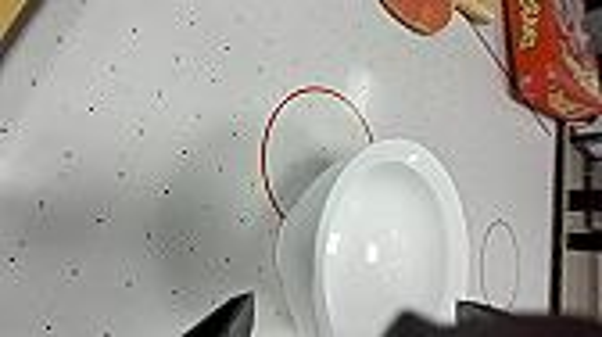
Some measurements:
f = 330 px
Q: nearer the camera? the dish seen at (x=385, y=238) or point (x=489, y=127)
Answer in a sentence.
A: In the depth comparison of the dish seen at (x=385, y=238) and point (x=489, y=127), the closer one is the dish seen at (x=385, y=238).
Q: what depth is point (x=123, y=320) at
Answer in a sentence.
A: Point (x=123, y=320) lies at roughly 0.167 meters from the camera.
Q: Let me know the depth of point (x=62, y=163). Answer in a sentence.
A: Looking through the camera, point (x=62, y=163) is about 0.156 meters away.
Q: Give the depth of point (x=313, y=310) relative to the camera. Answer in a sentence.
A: Point (x=313, y=310) appears at a camera distance of 0.159 meters.
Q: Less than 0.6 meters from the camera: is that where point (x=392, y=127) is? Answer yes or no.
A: Yes
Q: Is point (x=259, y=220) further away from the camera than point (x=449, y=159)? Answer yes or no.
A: No
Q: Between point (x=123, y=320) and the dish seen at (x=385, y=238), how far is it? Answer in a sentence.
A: The distance of the dish seen at (x=385, y=238) from point (x=123, y=320) is about 0.178 meters.
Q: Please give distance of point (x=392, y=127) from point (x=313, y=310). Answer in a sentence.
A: Point (x=392, y=127) and point (x=313, y=310) are 0.209 meters apart.
